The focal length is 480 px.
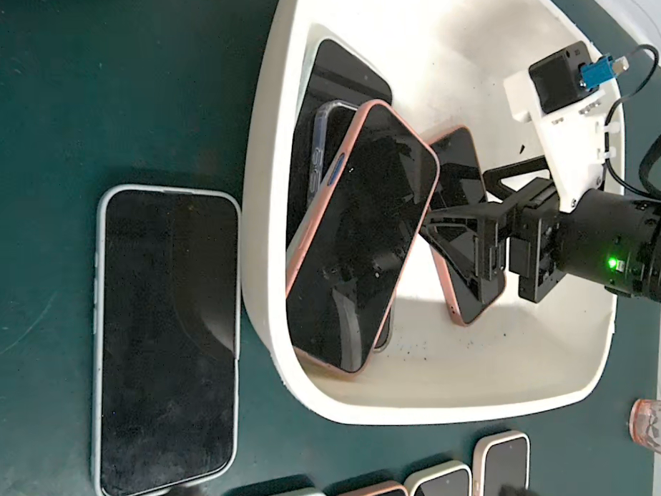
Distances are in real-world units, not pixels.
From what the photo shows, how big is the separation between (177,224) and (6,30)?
10.7cm

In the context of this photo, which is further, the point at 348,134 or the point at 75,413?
the point at 348,134

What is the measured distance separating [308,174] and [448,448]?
0.821ft

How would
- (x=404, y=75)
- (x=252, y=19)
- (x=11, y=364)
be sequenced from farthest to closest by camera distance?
(x=404, y=75), (x=252, y=19), (x=11, y=364)

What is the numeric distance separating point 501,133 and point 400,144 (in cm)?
18.0

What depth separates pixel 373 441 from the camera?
34.8cm

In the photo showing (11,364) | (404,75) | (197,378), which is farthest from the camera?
(404,75)

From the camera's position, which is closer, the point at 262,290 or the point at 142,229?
the point at 262,290

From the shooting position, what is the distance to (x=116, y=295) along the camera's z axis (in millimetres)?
241

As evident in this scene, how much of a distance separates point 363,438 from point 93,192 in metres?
0.23

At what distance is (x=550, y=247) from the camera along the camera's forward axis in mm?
295

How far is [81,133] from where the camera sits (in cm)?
23.6

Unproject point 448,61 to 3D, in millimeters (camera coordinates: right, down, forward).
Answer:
(97, -143, 388)

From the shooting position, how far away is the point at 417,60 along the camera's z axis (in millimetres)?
368

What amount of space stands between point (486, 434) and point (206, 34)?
1.237ft

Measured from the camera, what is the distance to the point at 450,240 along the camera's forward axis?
313 mm

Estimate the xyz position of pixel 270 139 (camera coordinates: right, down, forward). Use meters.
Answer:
(-0.027, -0.047, 0.222)

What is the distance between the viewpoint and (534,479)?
1.553ft

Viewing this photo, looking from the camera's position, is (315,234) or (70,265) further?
(315,234)

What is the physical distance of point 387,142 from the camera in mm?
293

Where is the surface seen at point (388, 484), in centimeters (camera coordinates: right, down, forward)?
(4.3, 16.1, 34.9)

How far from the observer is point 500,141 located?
434mm

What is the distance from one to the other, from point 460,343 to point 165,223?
0.26m
